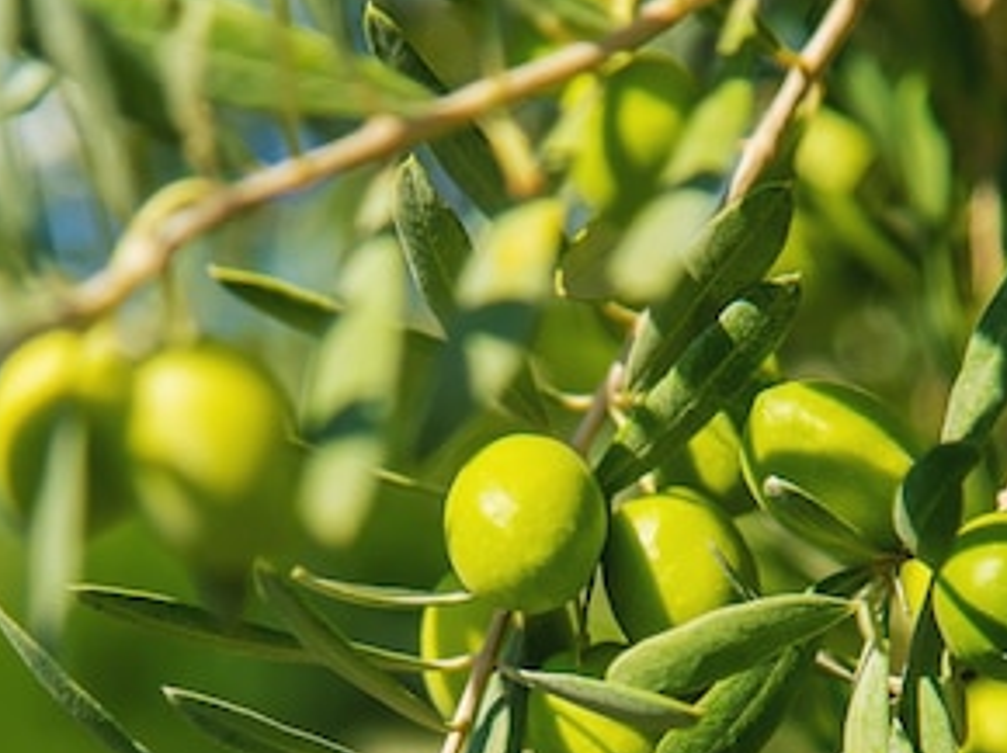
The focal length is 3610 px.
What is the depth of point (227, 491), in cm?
34.7
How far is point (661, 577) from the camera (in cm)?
40.8
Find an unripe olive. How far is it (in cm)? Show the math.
Pixel: (213, 456)
Edge pixels: (189, 345), (241, 574)
Size in the image = √((241 − 189)² + (574 − 345)²) = 235 px
Real size ≈ 2.3 cm
Depth = focal length × real size / size in the image = 3610 × 2.3 / 235 = 35.3 cm
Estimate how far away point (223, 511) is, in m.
0.35
